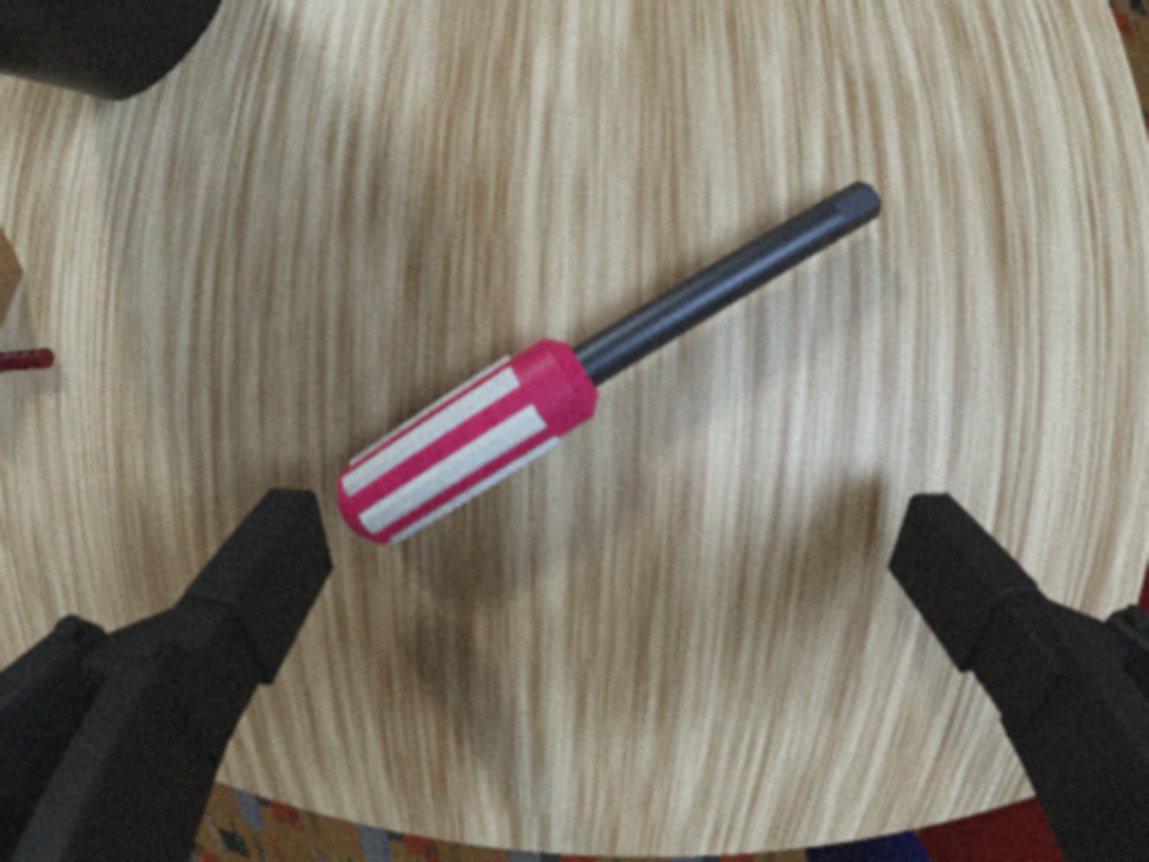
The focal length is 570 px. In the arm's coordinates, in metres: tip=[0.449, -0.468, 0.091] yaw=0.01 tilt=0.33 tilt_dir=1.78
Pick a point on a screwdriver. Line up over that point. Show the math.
Screwdriver: at (562, 382)
Going straight down, the gripper lands at: (622, 518)
Offset right in the picture ≈ -0.011 m
Offset up in the picture ≈ 0.026 m
Picture right, in the arm's axes = (cos(yaw), sin(yaw)) = (cos(0.01), sin(0.01)) = (1.000, 0.010)
Picture up, in the arm's axes = (-sin(yaw), cos(yaw)) = (-0.010, 1.000)
Move = offset right × picture right + offset up × picture up = -0.011 × (1.000, 0.010) + 0.026 × (-0.010, 1.000) = (-0.011, 0.026) m
Goal = tip + move = (0.449, -0.468) + (-0.011, 0.026) = (0.438, -0.442) m
Distance to move = √((-0.011)² + 0.026²) = 0.028 m
Lined up before the move (within 0.02 m)? 0.028 ≥ 0.02, so no
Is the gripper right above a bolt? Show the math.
Bolt: at (25, 360)
Going straight down, the gripper lands at: (622, 518)
Offset right in the picture ≈ -0.167 m
Offset up in the picture ≈ 0.035 m
Picture right, in the arm's axes = (cos(yaw), sin(yaw)) = (cos(0.01), sin(0.01)) = (1.000, 0.010)
Picture up, in the arm's axes = (-sin(yaw), cos(yaw)) = (-0.010, 1.000)
Move = offset right × picture right + offset up × picture up = -0.167 × (1.000, 0.010) + 0.035 × (-0.010, 1.000) = (-0.167, 0.033) m
Goal = tip + move = (0.449, -0.468) + (-0.167, 0.033) = (0.282, -0.435) m
Distance to move = √((-0.167)² + 0.033²) = 0.170 m
Lined up (within 0.02 m)? 0.170 ≥ 0.02, so no
